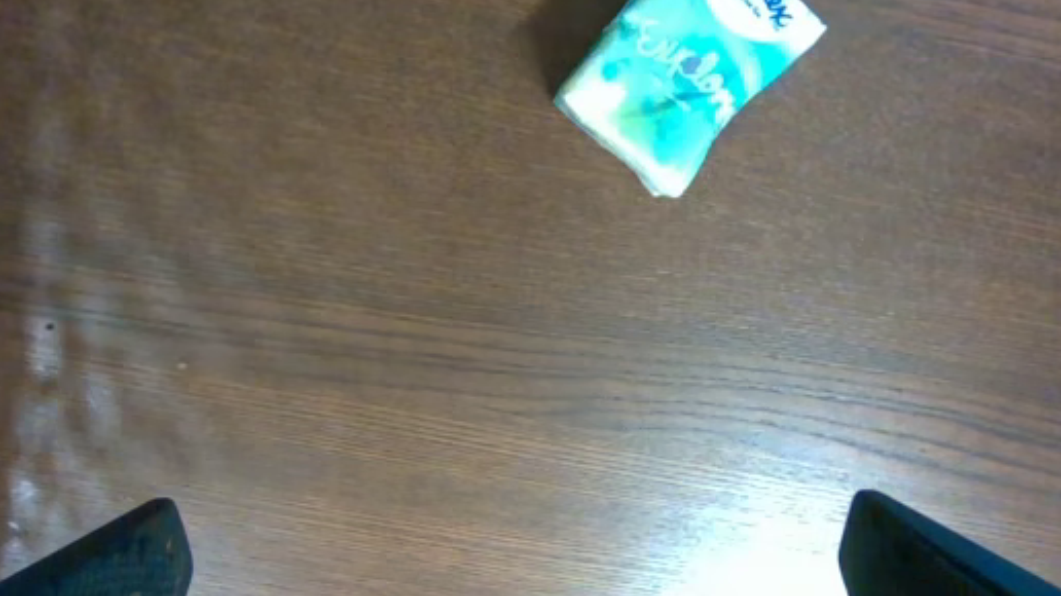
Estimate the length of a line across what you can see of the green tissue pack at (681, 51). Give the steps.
Actual size ≈ 4.9 cm
Edges: (627, 3), (743, 105)
Size in pixels = √((743 - 627)² + (105 - 3)²) = 154 px
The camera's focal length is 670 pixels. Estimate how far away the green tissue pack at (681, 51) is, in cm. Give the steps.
Depth = focal length · actual size / size in pixels = 670 · 4.9 / 154 = 21.3 cm
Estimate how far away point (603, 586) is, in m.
0.289
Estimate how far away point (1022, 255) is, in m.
0.260
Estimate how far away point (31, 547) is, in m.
0.277
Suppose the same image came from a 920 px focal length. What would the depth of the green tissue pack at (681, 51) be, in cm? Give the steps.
Depth = focal length · actual size / size in pixels = 920 · 4.9 / 154 = 29.3 cm
